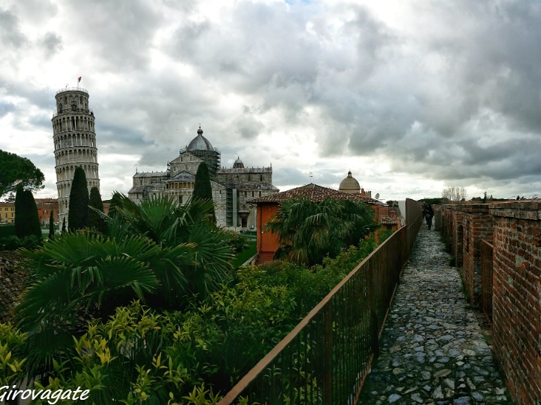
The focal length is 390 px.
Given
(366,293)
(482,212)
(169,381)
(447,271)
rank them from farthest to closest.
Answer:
(447,271) → (482,212) → (366,293) → (169,381)

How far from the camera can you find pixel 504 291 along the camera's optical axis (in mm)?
4183

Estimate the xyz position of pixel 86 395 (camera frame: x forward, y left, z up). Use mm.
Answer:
(2368, 1123, -1180)

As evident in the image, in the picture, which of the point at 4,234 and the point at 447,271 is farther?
the point at 4,234

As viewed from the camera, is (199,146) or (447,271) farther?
(199,146)

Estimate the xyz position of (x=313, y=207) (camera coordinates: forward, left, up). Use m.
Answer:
(12.01, -1.34, -0.16)

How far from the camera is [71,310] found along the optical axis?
4518 millimetres

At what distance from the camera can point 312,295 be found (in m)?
5.02

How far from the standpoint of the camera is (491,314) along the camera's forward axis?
5.75m

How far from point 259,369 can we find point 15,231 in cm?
4349

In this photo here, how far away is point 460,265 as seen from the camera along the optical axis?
10491 mm

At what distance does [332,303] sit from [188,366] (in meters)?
1.19

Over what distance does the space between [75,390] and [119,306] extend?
253cm

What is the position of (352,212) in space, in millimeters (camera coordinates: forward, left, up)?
(12963, -2764, -350)

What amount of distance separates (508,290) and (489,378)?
1000 millimetres

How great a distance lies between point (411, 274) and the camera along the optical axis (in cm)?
1003

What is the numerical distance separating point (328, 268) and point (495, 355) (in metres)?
2.56

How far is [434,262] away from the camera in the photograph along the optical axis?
11.7 m

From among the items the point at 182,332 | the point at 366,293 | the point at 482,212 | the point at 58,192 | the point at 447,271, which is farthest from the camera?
the point at 58,192

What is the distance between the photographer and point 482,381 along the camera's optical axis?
4.06 m

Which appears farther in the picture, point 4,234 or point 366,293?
point 4,234

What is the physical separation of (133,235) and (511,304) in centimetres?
453

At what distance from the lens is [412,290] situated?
319 inches
